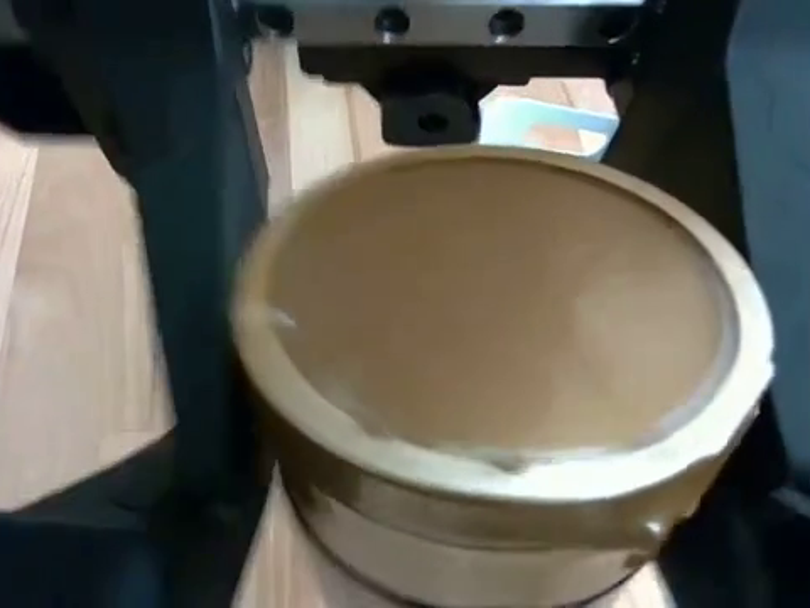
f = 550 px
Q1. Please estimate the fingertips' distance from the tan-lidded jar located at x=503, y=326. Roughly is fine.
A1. Roughly 5 centimeters

